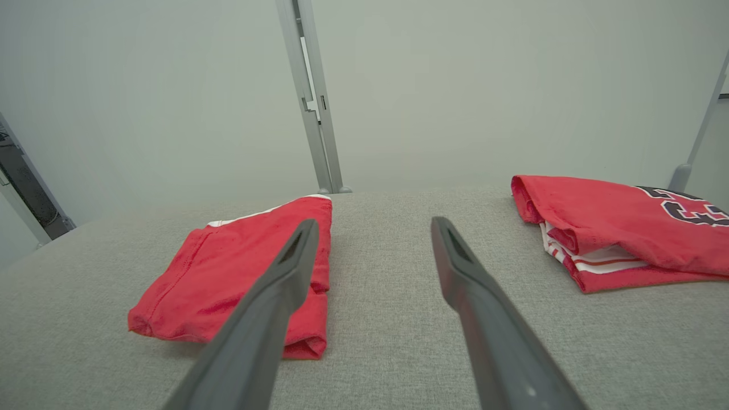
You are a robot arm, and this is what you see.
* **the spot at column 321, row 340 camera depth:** 21.9 cm
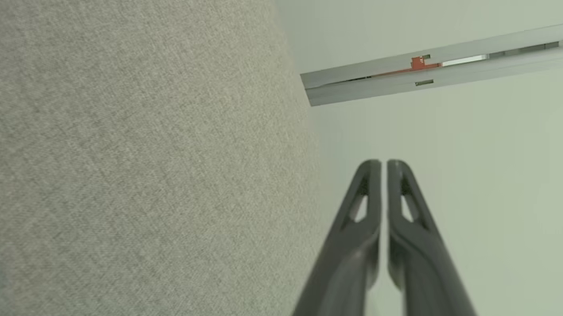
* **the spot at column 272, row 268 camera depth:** 30.1 cm
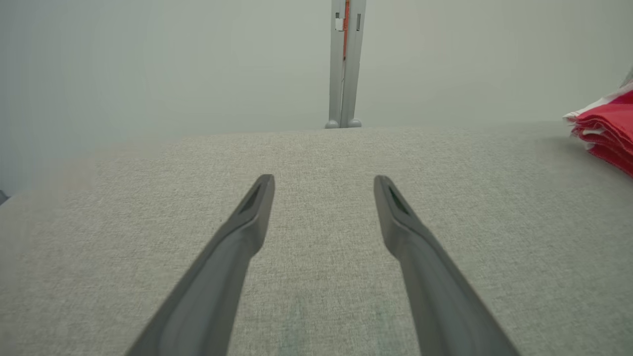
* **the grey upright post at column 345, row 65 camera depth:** 60.8 cm
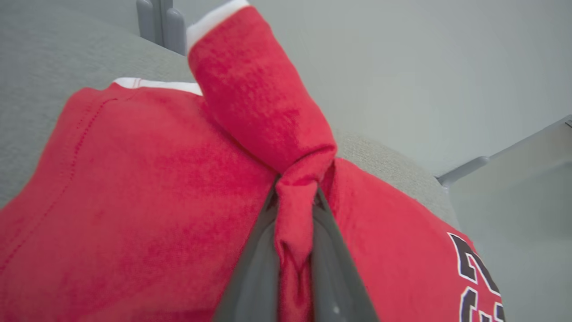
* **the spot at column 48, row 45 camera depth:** 18.9 cm
